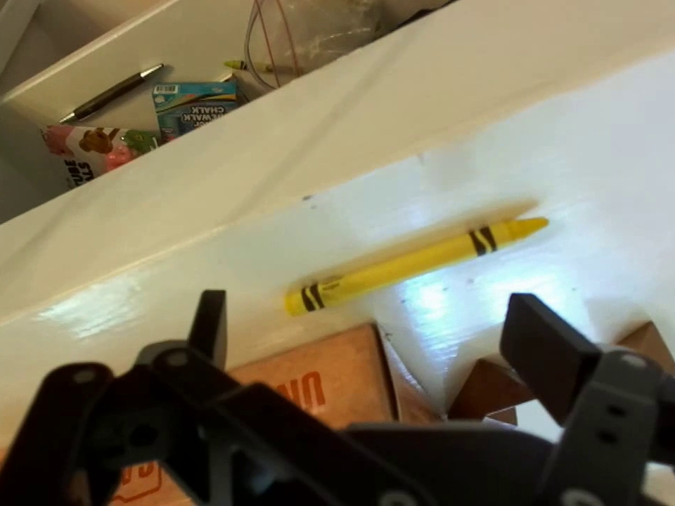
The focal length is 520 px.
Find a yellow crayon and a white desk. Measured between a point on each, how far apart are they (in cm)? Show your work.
Yellow crayon: pixel (410, 269), depth ~ 17.6 cm
White desk: pixel (234, 256), depth ~ 17.3 cm
Offset in the image plane ~ 6.0 cm
Depth offset = 17.6 - 17.3 = 0.3 cm
Straight-line distance = sqrt(offset in the image plane**2 + depth offset**2) = sqrt(6.0**2 + 0.3**2) = 6.0 cm
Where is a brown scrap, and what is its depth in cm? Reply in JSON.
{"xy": [484, 386], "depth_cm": 24.4}
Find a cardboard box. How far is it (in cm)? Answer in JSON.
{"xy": [319, 379], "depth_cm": 20.3}
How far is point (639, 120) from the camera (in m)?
0.143
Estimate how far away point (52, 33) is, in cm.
77.7
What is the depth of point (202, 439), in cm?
9.9
